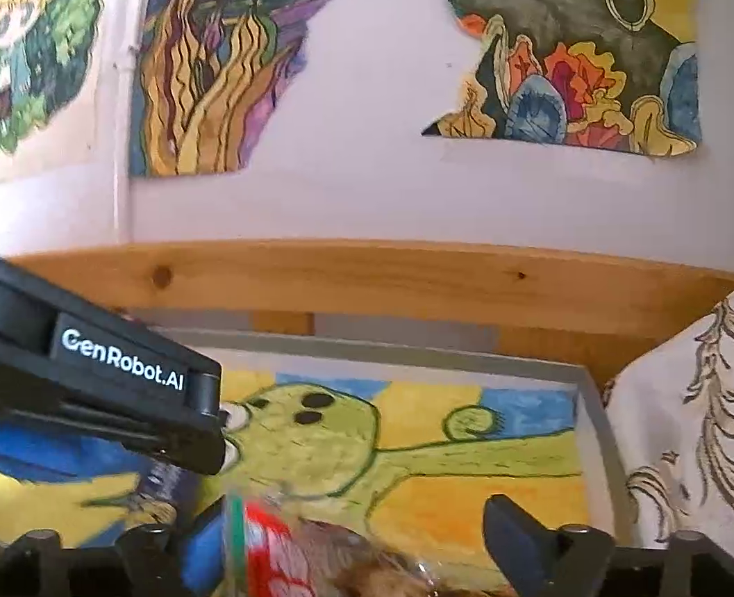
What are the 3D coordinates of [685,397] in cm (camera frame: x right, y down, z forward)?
(16.7, 4.5, 23.2)

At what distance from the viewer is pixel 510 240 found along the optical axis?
418 millimetres

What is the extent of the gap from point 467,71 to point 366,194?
0.138 meters

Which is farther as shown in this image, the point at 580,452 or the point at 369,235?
the point at 369,235

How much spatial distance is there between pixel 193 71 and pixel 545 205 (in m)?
0.349

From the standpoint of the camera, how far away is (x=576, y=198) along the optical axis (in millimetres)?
402

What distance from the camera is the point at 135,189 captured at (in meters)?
0.487

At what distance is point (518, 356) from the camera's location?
14.19 inches

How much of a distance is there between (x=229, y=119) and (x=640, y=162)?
36.3 centimetres

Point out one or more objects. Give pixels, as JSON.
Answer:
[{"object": "clear bag", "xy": [359, 589]}]

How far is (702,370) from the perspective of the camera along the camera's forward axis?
0.770 feet

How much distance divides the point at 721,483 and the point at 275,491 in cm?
22.9

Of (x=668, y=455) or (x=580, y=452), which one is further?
(x=580, y=452)

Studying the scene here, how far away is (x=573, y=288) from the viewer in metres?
0.344

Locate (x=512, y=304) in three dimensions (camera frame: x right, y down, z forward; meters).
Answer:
(0.102, 0.003, 0.356)

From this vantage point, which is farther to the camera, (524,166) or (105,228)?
(105,228)

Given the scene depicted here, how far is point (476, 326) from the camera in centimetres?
36.5

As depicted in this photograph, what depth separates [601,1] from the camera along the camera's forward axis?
0.367m
